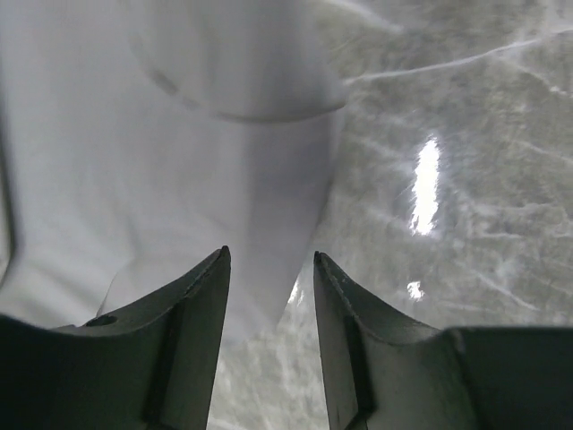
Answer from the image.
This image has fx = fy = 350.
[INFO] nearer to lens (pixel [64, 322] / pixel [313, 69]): Pixel [313, 69]
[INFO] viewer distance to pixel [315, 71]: 6.3 in
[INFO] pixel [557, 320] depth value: 7.1 in
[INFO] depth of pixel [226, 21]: 6.2 in
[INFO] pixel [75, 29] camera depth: 6.7 in
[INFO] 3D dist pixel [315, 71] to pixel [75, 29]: 4.7 in
